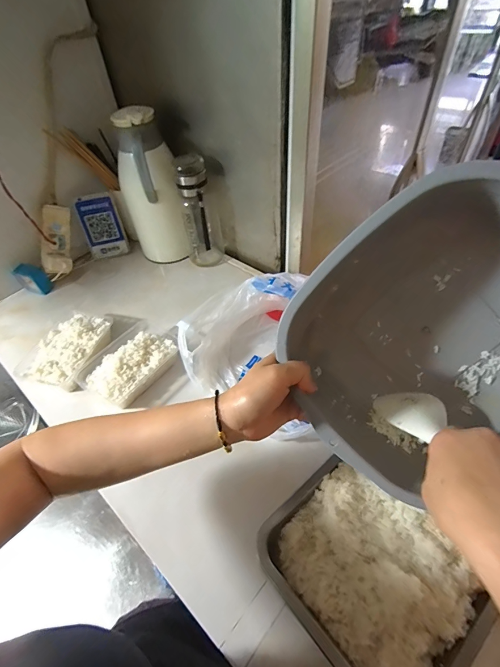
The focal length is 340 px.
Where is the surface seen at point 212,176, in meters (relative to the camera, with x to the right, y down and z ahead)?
(-0.078, -0.330, 0.708)

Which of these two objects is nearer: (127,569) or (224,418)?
(224,418)

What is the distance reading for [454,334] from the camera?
0.374 m

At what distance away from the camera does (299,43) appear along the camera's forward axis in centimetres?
45.8

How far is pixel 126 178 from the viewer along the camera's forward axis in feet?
2.250

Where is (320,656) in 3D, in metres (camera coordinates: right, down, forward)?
(0.072, 0.334, 0.349)

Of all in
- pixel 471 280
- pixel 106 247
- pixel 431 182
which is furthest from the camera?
pixel 106 247

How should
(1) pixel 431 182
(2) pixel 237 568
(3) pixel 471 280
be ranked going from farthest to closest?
(2) pixel 237 568, (3) pixel 471 280, (1) pixel 431 182

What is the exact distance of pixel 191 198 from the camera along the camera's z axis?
68.8 cm

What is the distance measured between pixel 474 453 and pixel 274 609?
11.92 inches

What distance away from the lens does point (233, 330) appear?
2.115 feet

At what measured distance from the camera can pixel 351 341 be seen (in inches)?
15.65

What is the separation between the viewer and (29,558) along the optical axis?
0.645 m

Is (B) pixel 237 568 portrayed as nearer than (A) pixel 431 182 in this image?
No

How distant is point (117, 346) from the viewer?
602mm

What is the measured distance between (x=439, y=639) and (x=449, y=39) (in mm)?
1052

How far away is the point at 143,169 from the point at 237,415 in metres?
0.556

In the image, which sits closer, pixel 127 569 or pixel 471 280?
pixel 471 280

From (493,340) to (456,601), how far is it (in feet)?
0.861

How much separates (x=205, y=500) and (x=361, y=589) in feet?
0.731

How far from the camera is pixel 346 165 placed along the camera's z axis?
85.8 cm

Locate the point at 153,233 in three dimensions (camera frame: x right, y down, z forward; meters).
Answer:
(-0.220, -0.228, 0.770)

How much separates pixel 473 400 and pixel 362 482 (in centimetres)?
15.7
